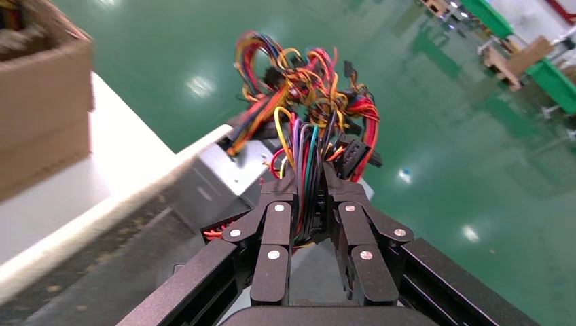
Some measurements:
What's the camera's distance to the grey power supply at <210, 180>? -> 32.4 centimeters
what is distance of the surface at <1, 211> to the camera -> 44.1 centimeters
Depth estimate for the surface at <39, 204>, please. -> 47.0 centimeters
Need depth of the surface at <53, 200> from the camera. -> 48.1 centimeters
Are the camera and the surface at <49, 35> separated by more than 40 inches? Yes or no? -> no
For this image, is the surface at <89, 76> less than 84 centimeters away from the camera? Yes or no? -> yes
